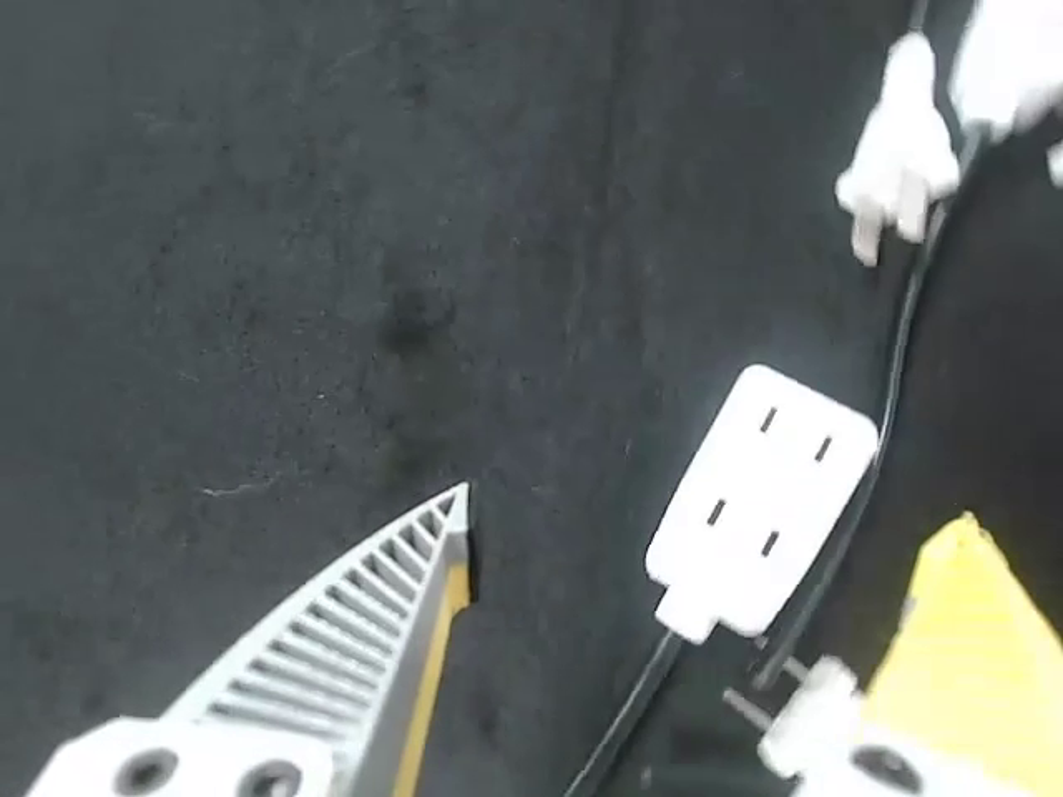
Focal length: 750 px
So how long's the four-slot socket block? (in centimeters) Leave out the unit.
Answer:
6.0
Let's figure out how wide the four-slot socket block is. (in centimeters) Leave out the unit.
Answer:
3.0
